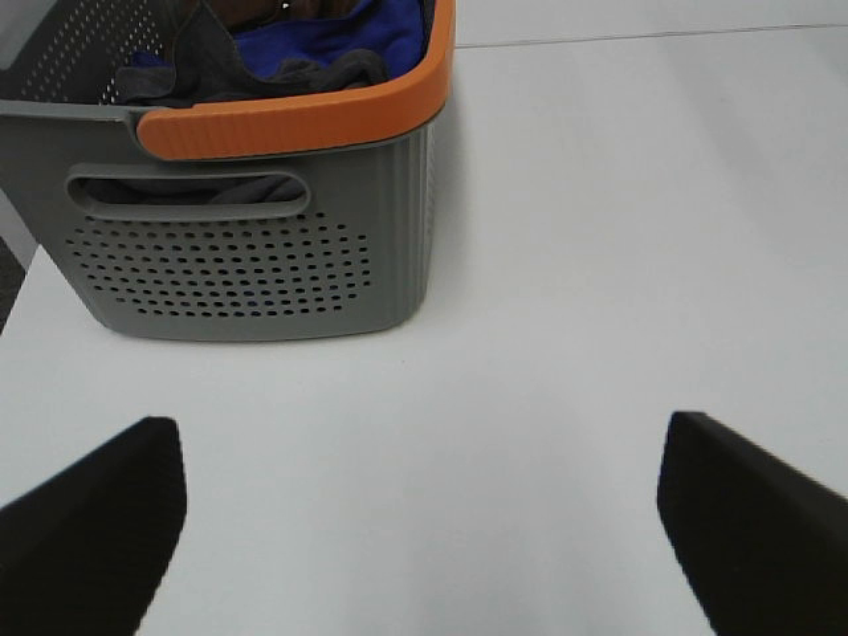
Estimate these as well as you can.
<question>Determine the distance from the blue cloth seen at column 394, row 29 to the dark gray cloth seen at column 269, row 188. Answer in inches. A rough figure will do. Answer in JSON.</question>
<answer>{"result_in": 10}</answer>
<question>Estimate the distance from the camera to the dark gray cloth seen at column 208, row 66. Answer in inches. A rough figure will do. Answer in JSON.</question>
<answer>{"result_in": 18}</answer>
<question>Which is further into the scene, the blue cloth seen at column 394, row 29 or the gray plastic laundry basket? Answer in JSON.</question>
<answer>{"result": "blue cloth"}</answer>
